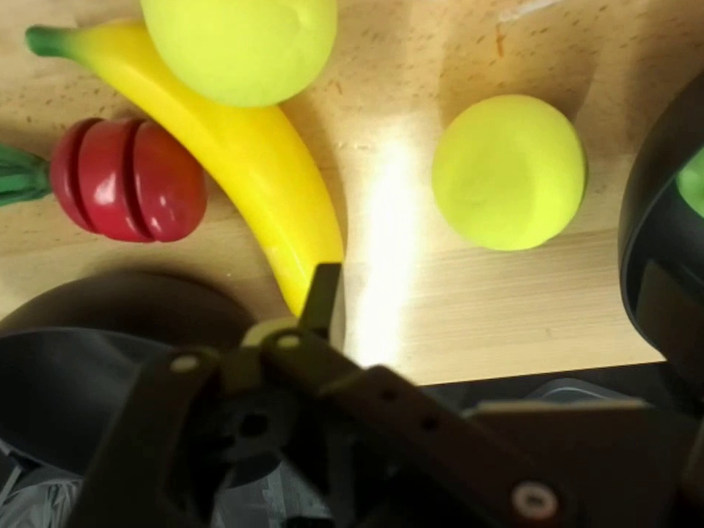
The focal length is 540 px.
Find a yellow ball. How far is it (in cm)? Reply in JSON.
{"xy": [509, 162], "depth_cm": 18.3}
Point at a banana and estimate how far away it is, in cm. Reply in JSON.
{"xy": [245, 144], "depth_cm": 20.4}
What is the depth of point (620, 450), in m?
0.08
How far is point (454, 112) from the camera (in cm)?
22.6
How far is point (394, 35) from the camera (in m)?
0.21
